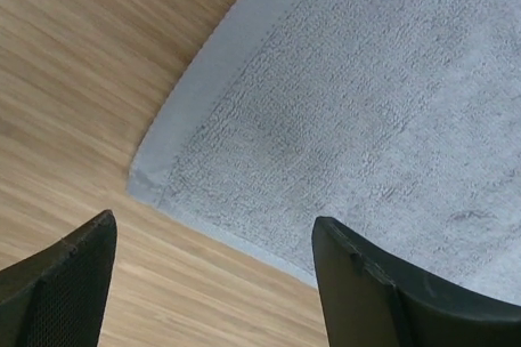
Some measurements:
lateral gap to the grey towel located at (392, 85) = right: 6.3 cm
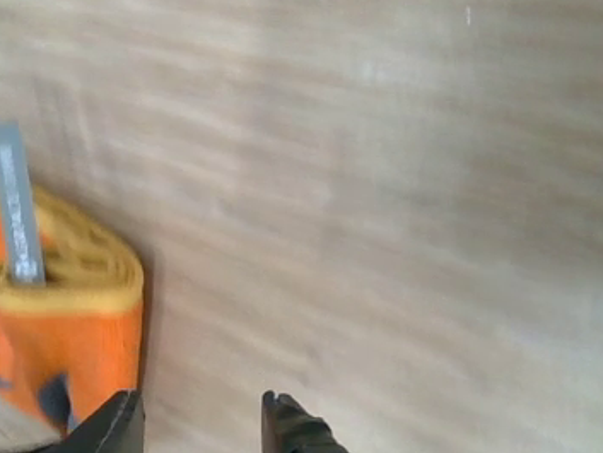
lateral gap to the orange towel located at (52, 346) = left: 6.0 cm
